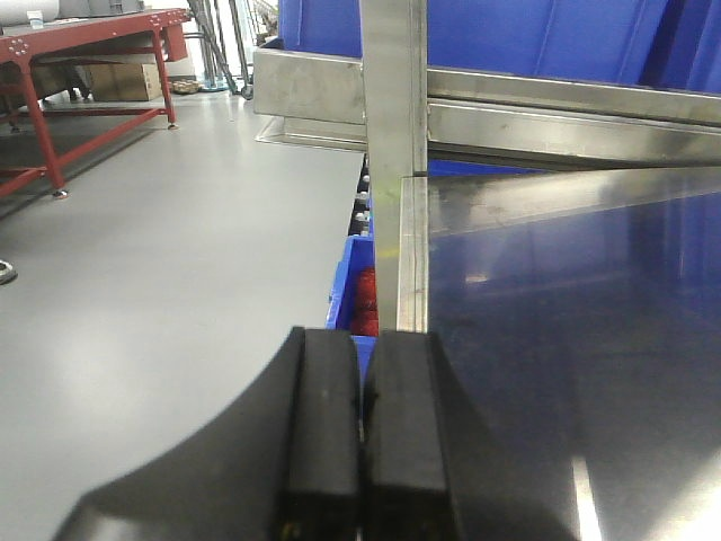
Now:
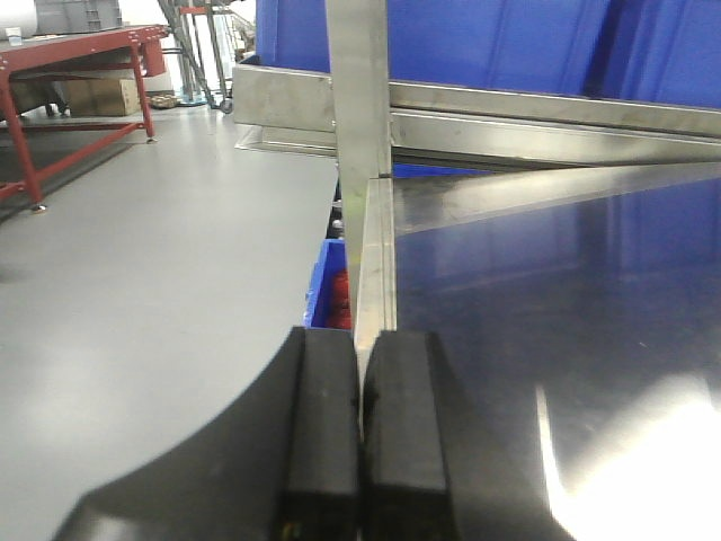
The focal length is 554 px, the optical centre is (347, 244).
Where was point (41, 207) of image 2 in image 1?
[62, 193]
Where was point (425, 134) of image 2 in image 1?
[466, 128]
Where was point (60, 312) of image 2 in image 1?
[78, 302]
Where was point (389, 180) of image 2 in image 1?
[424, 179]
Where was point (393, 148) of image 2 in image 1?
[430, 142]
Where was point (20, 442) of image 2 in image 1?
[34, 436]
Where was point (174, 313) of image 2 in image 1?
[192, 305]
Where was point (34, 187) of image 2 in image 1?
[55, 173]
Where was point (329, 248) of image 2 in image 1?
[354, 245]
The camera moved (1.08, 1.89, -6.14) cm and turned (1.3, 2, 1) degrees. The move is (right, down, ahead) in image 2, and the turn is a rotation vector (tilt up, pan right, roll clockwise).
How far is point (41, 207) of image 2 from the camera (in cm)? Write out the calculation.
In image 1: (62, 193)
Lens distortion: small
Corrected for the turn = (62, 193) rotated by (-1.3, -2, -1) degrees = (37, 210)
Disparity in x = 37 - 41 = -4 px, too small to triangulate
Estimated depth ≈ 261.6 cm
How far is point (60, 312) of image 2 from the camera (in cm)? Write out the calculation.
In image 1: (78, 302)
Lens distortion: small
Corrected for the turn = (78, 302) rotated by (-1.3, -2, -1) degrees = (54, 321)
Disparity in y = 321 - 312 = 9 px, too small to triangulate
Estimated depth ≈ 177.5 cm
